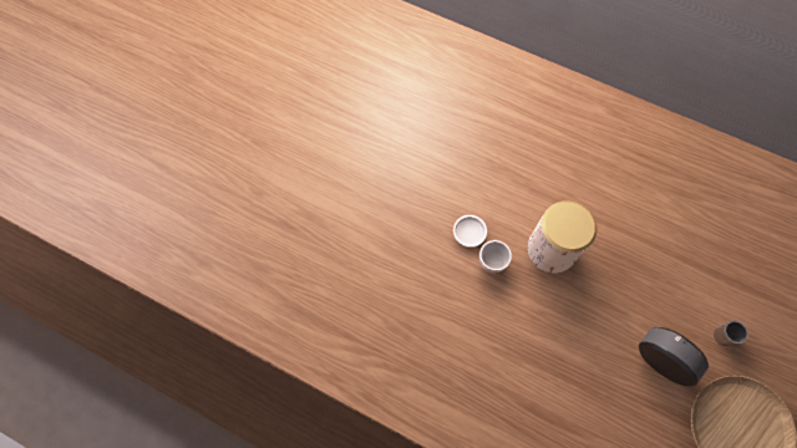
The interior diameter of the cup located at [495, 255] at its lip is 4.1 cm.
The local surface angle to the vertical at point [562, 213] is 90 deg.
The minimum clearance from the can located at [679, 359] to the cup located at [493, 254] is 20.5 cm.
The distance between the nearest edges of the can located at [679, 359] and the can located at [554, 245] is 13.5 cm.
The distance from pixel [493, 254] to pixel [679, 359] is 28.4 cm.
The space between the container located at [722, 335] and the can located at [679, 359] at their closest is 5.7 cm.
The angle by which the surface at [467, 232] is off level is 0 deg.
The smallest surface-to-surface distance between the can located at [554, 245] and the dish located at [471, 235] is 6.4 cm.
